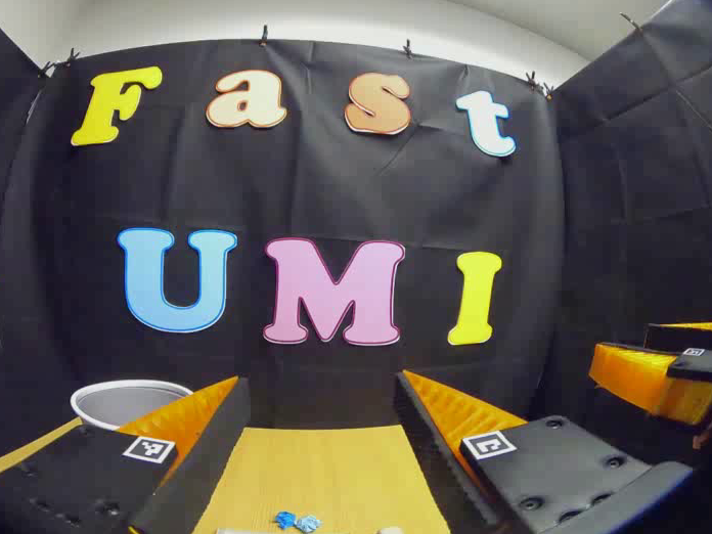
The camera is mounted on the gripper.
(1) How far is point 145,124 from me, looking through this camera?
Solution: about 707 mm
(2) how far away is point 169,311 from the camera in this shot
Solution: about 725 mm
(3) checking depth order, point 343,395 or point 419,449 nearer the camera?
Solution: point 419,449
(4) How distant is point 99,199 from point 145,124?
Solution: about 289 mm
(5) I'd like the distance from the camera to point 169,222.
Solution: about 728 mm
